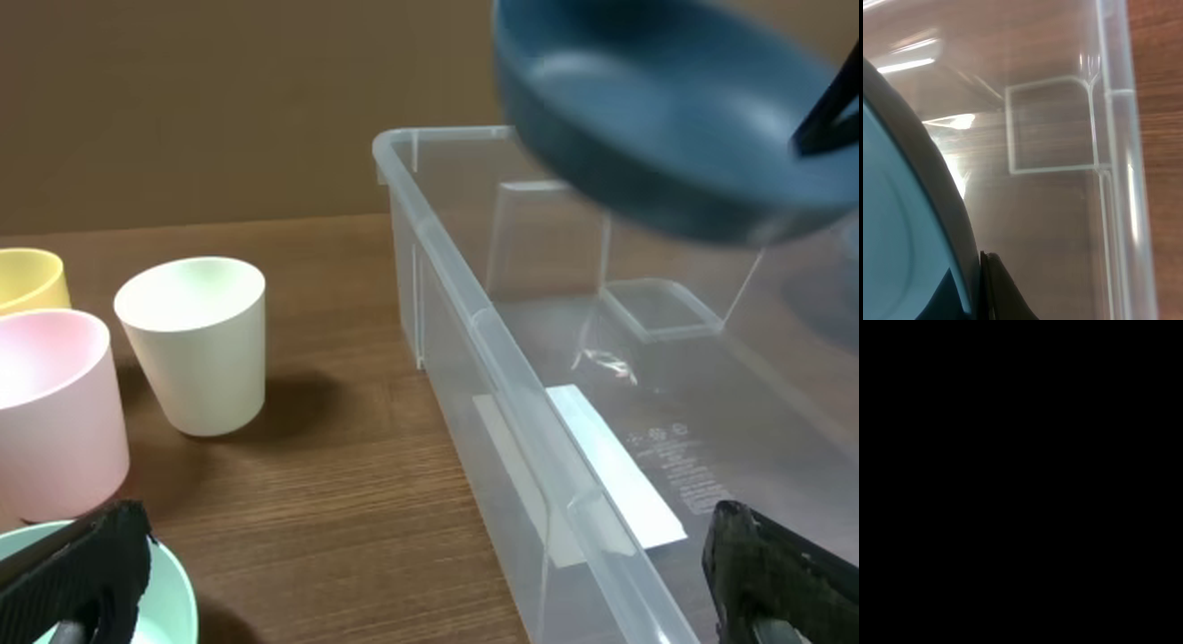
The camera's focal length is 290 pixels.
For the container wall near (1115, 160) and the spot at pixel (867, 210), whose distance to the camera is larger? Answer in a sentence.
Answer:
I'd go with the container wall near (1115, 160).
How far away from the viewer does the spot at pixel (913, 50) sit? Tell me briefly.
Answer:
Maybe 11.9 inches.
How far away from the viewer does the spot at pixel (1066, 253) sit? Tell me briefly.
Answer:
Depth: 9.6 inches.
